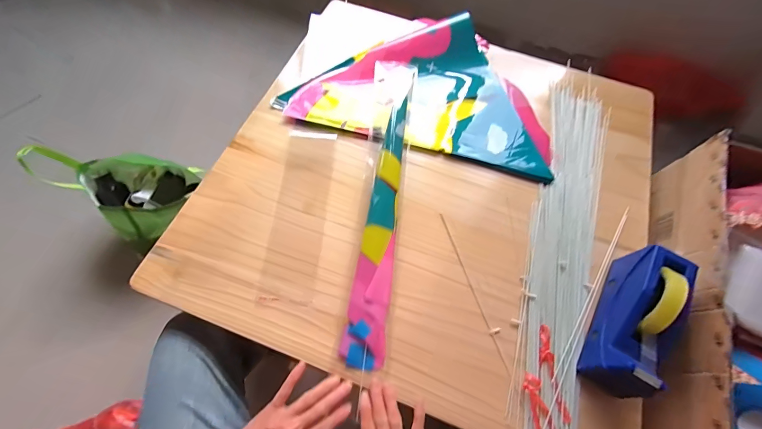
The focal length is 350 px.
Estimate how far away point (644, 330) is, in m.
0.452
